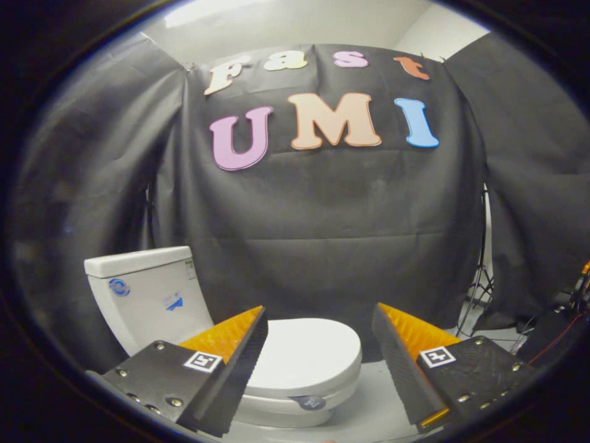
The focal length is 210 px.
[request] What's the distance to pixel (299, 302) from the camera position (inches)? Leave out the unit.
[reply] 30.1
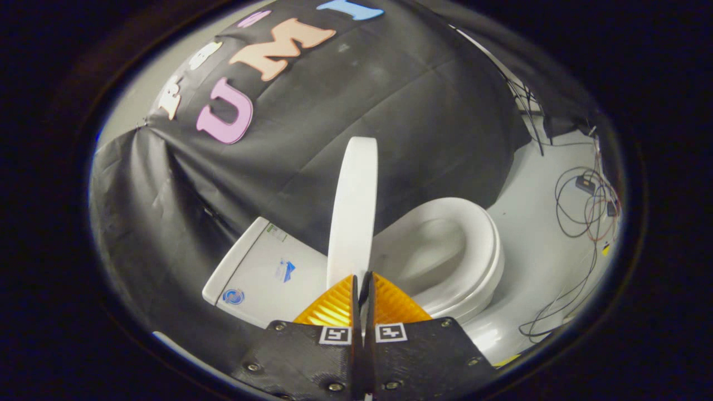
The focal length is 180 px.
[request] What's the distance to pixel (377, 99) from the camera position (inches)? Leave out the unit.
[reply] 20.3
